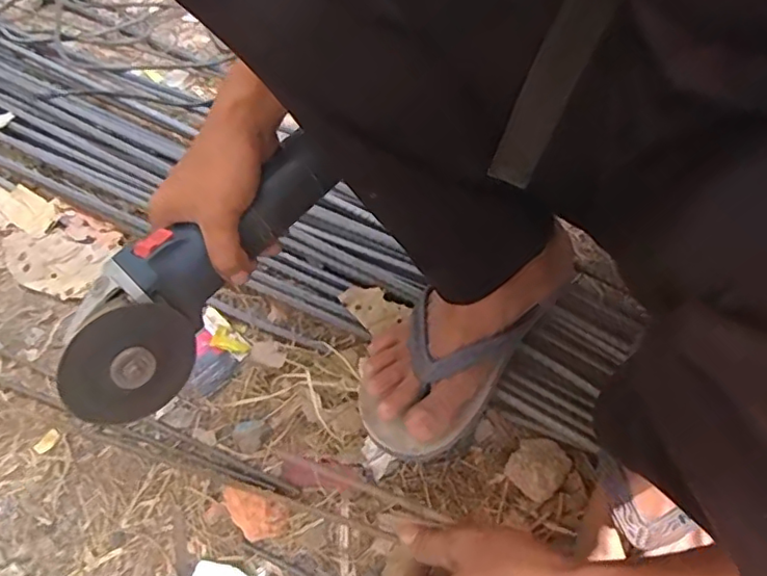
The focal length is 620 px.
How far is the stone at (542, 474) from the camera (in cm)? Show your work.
Endpoints: (557, 443), (521, 491)
Actual span ≈ 4.9 cm
Span in the image = √((557 - 521)² + (491 - 443)²) = 60 px
Distance = focal length × actual span / span in the image = 620 × 4.9 / 60 = 50.6 cm
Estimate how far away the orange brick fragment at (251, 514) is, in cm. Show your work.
Endpoints: (227, 512), (289, 512)
Actual span ≈ 4.9 cm
Span in the image = 289 - 227 = 62 px
Distance = focal length × actual span / span in the image = 620 × 4.9 / 62 = 49.0 cm
